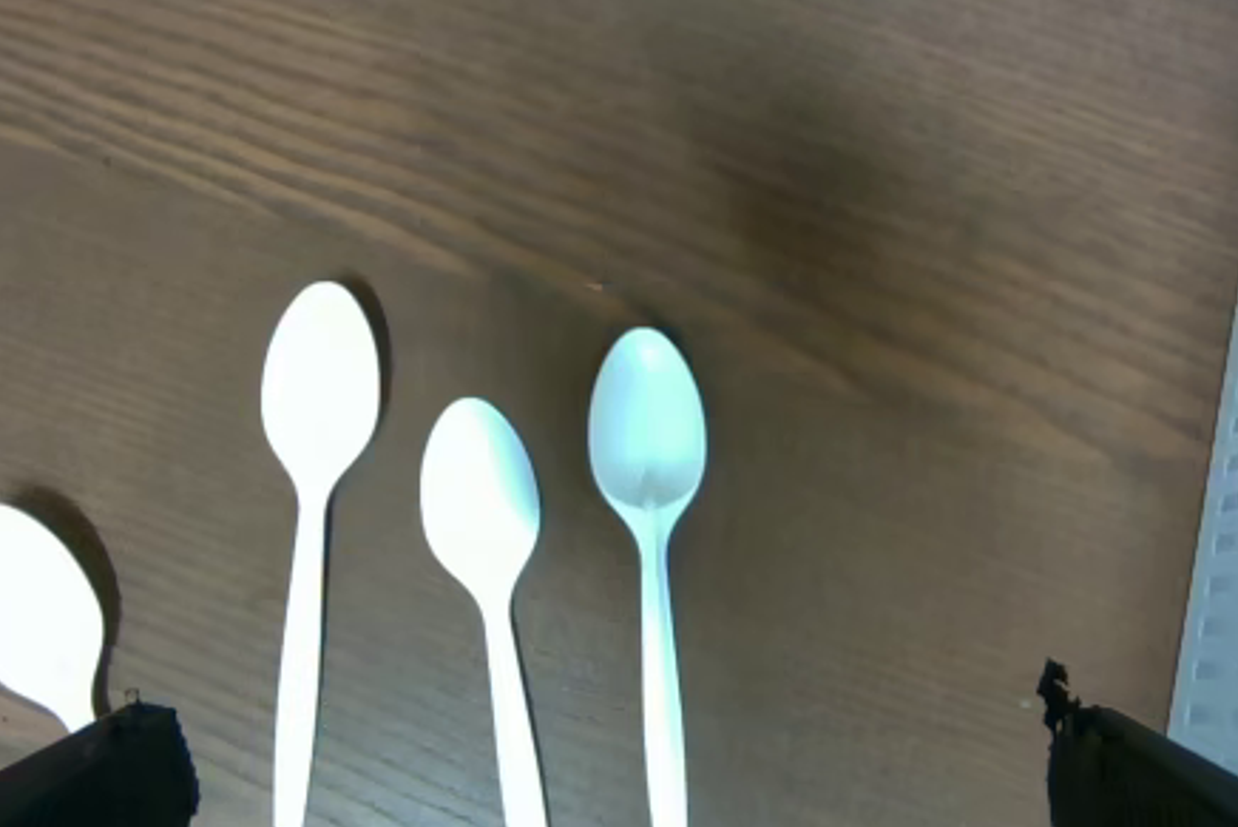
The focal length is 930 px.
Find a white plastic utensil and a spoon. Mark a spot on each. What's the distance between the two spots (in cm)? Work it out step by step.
White plastic utensil: pixel (322, 376), depth ≈ 29.7 cm
Spoon: pixel (648, 444), depth ≈ 29.4 cm
Difference across the image ≈ 10.7 cm
Depth difference = 29.7 − 29.4 = 0.3 cm
Straight-line distance = √(difference across the image² + depth difference²) = √(10.7² + 0.3²) = 10.7 cm
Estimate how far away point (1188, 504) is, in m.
0.307
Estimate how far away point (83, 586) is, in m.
0.279
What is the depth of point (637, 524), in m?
0.293
